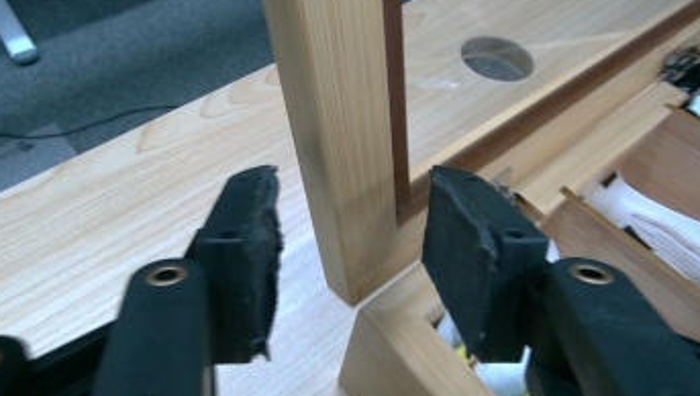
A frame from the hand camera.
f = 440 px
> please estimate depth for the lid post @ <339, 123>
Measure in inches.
3.5 inches
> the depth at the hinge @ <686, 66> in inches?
7.7 inches
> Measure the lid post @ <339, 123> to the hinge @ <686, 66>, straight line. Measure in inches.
7.2 inches
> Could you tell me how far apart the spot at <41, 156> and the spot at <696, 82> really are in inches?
49.1 inches
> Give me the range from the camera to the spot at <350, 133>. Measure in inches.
3.6 inches
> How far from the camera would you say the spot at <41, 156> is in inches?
41.3 inches
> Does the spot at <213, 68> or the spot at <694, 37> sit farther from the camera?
the spot at <213, 68>
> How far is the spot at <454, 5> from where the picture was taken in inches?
13.9 inches
